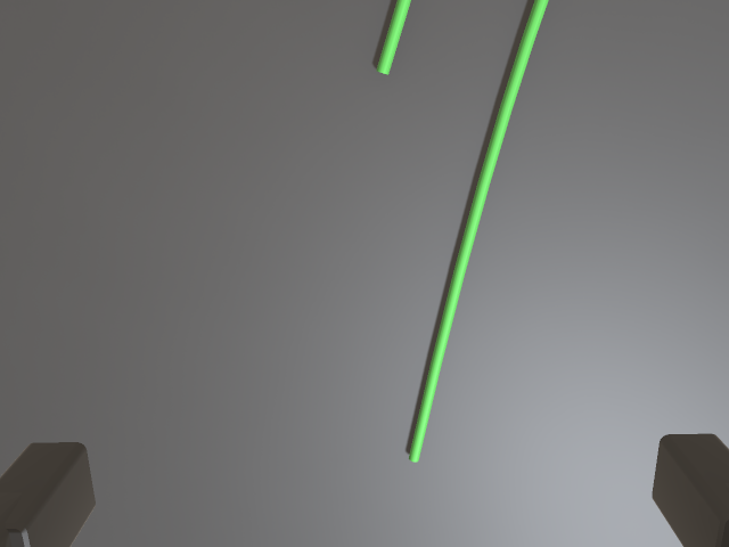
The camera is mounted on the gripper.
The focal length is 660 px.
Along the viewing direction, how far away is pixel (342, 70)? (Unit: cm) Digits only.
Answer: 24.5
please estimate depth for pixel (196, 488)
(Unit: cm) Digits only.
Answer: 30.4
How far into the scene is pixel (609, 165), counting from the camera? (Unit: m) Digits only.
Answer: 0.257
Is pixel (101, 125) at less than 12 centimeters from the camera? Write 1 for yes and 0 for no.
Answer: 0
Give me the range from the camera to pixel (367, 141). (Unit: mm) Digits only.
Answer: 254
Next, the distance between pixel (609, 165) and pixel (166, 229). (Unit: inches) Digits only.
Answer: 7.0
